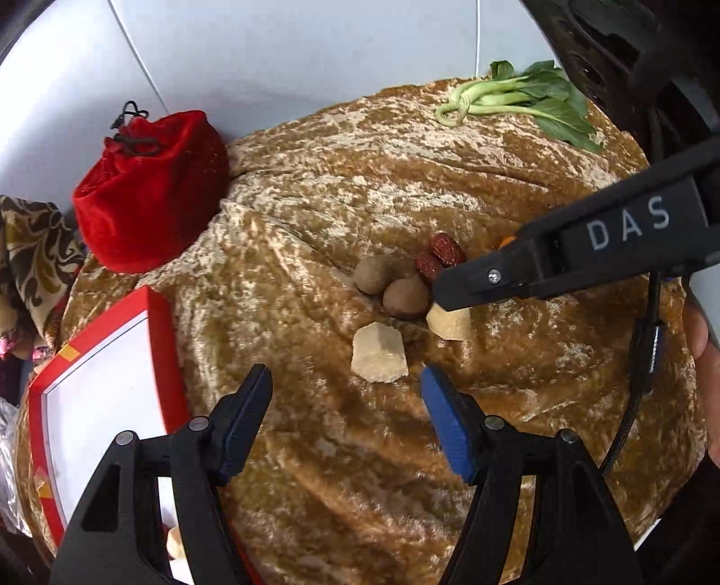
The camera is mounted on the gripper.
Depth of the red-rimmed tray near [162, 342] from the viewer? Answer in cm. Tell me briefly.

From where the picture was taken, the red-rimmed tray near [162, 342] is about 15.4 centimeters away.

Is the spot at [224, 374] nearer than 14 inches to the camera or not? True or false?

true

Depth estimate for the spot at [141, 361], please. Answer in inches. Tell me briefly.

The z-distance from the camera to the spot at [141, 361] is 6.5 inches.

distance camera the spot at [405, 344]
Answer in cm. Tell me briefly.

The spot at [405, 344] lies at roughly 15.4 centimeters from the camera.

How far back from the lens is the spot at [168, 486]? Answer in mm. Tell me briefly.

From the viewpoint of this photo, the spot at [168, 486] is 118 millimeters away.

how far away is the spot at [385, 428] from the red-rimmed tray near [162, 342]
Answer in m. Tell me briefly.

As the crow flies, the red-rimmed tray near [162, 342] to the spot at [385, 428] is 0.149 meters.

